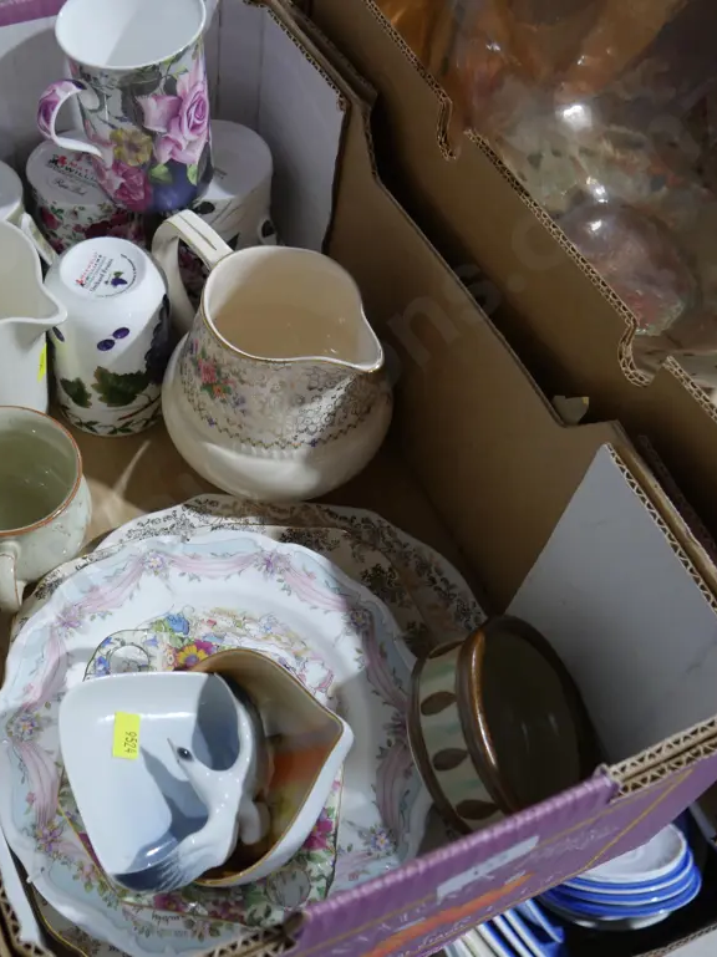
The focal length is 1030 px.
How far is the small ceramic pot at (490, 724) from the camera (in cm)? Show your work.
Endpoints: (456, 642), (532, 807)
Actual size ≈ 8.9 cm
Size in pixels = √((532 - 456)² + (807 - 642)²) = 182 px
Distance from the camera = focal length × actual size / size in pixels = 1030 × 8.9 / 182 = 50.4 cm
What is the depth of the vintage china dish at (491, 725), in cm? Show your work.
Endpoints: (453, 642), (536, 804)
Actual size ≈ 9.0 cm
Size in pixels = √((536 - 453)² + (804 - 642)²) = 182 px
Distance from the camera = focal length × actual size / size in pixels = 1030 × 9.0 / 182 = 50.9 cm
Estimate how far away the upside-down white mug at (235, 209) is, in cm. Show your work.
Endpoints: (241, 123), (194, 301)
Actual size ≈ 12.3 cm
Size in pixels = √((241 - 194)² + (301 - 123)²) = 184 px
Distance from the camera = focal length × actual size / size in pixels = 1030 × 12.3 / 184 = 68.9 cm
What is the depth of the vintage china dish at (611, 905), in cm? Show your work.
Endpoints: (539, 900), (701, 886)
Actual size ≈ 10.4 cm
Size in pixels = √((701 - 539)² + (900 - 886)²) = 163 px
Distance from the camera = focal length × actual size / size in pixels = 1030 × 10.4 / 163 = 65.7 cm
